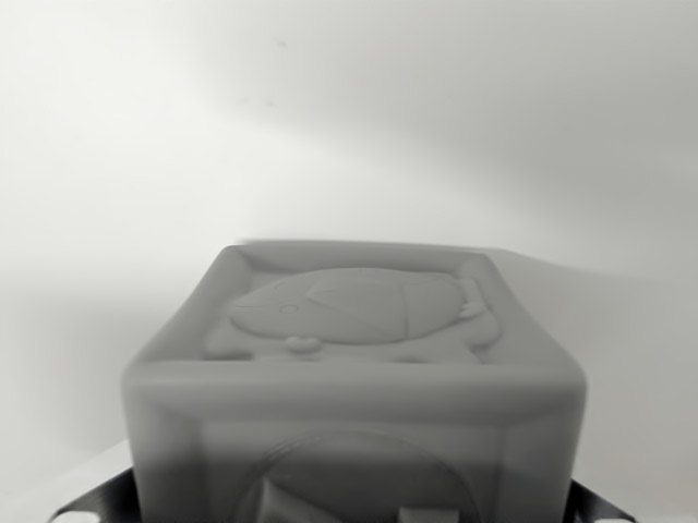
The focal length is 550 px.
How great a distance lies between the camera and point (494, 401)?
6.9 cm

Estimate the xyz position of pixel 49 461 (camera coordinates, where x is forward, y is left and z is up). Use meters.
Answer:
(0.134, 0.074, -0.048)

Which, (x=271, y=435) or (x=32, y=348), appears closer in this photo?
(x=271, y=435)

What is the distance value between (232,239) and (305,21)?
4.6cm

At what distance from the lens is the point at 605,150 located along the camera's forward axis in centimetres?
11.3

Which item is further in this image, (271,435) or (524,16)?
(524,16)

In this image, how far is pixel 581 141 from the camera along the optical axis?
0.368ft

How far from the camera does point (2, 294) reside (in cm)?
12.2

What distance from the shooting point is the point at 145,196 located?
0.379ft

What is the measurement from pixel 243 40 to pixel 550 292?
8.2 cm

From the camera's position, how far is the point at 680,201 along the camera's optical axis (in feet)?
0.378

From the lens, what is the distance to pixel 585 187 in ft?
0.376

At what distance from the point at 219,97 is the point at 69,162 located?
0.112 ft

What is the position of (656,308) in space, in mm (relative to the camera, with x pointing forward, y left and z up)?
(122, -66, -10)

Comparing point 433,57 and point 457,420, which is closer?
point 457,420

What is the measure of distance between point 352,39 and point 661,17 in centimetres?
5.9

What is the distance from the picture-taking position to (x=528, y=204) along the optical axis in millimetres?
116

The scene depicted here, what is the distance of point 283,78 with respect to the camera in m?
0.109

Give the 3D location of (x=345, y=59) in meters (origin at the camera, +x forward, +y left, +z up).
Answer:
(0.108, 0.002, 0.040)

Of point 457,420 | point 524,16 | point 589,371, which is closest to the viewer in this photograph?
point 457,420

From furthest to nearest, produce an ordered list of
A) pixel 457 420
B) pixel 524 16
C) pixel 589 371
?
pixel 589 371 > pixel 524 16 > pixel 457 420

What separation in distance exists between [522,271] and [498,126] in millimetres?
31

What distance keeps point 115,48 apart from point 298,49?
35 millimetres
